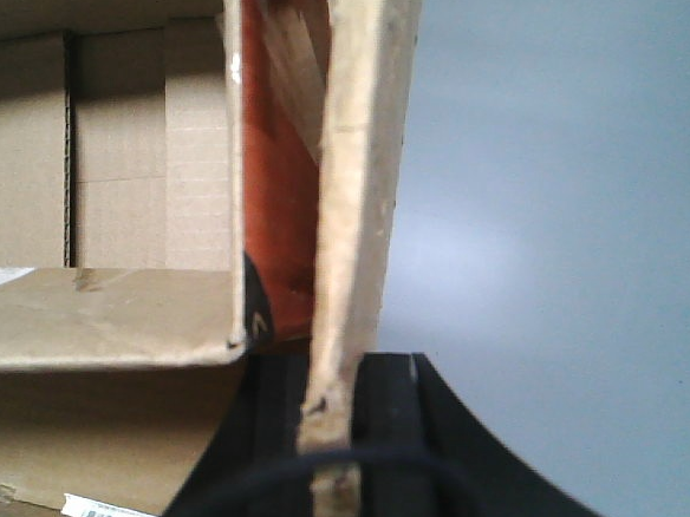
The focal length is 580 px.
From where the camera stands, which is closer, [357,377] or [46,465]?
[357,377]

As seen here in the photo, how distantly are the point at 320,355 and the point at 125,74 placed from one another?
0.27 m

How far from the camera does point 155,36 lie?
0.994ft

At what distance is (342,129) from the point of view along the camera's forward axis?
92 mm

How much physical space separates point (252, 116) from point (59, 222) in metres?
0.23

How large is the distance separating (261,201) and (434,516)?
0.07 meters

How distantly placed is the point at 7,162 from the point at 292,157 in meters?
0.24

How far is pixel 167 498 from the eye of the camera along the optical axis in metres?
0.29

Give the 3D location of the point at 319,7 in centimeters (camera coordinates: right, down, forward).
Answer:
(-0.9, -9.1, 20.8)

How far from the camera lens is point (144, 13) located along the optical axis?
0.29 metres

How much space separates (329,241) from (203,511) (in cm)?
4.2

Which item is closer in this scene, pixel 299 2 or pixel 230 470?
pixel 230 470

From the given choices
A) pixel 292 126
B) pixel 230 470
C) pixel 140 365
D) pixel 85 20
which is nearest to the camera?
pixel 230 470

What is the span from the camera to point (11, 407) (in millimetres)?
307

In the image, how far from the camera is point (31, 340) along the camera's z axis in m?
0.14

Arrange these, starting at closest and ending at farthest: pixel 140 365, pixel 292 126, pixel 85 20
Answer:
1. pixel 140 365
2. pixel 292 126
3. pixel 85 20

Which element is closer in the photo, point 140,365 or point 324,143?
point 324,143

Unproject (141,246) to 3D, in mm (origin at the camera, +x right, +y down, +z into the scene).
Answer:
(-104, -6, 298)

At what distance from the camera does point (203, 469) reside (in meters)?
0.08

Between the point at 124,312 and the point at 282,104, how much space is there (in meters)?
0.08

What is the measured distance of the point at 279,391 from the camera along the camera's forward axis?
95mm

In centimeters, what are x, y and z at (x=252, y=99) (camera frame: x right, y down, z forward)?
(-1.9, -3.3, 11.8)

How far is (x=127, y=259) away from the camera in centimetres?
29.6
